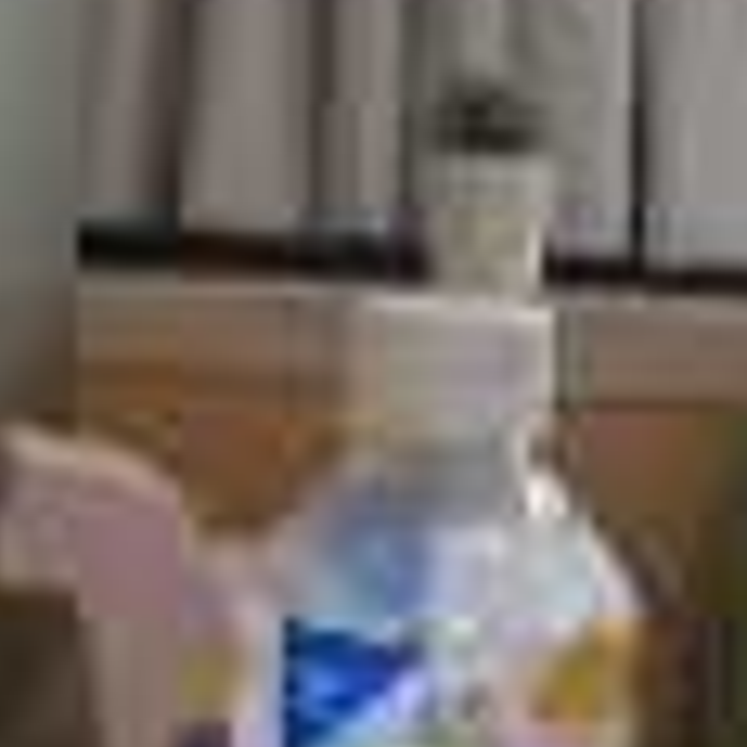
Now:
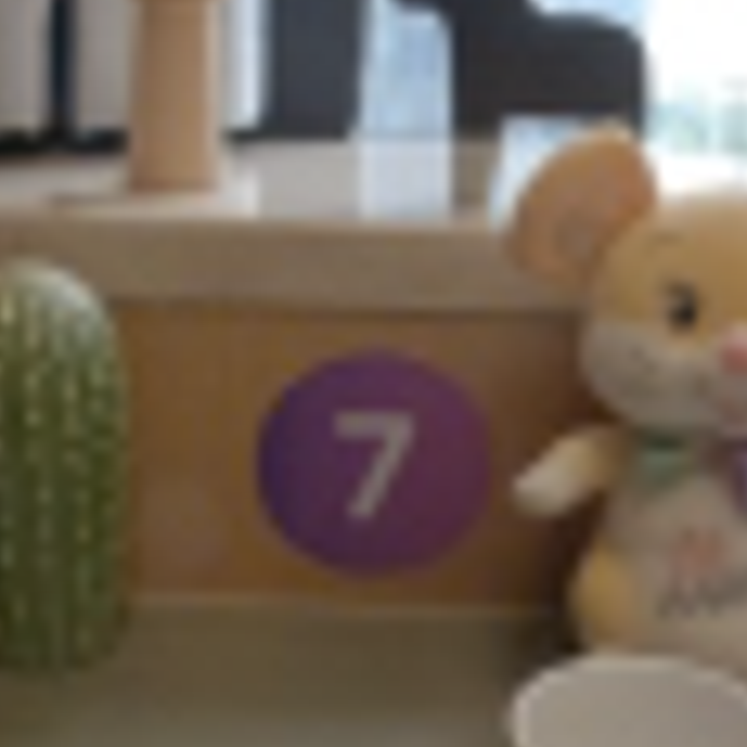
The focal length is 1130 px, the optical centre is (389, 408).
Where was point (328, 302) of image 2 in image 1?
out of view
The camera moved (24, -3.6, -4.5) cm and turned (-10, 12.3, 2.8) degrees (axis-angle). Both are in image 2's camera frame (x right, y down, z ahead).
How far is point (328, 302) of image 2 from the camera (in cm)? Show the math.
In image 1: out of view, so can't triangulate
Depth by eye ≈ 53.7 cm
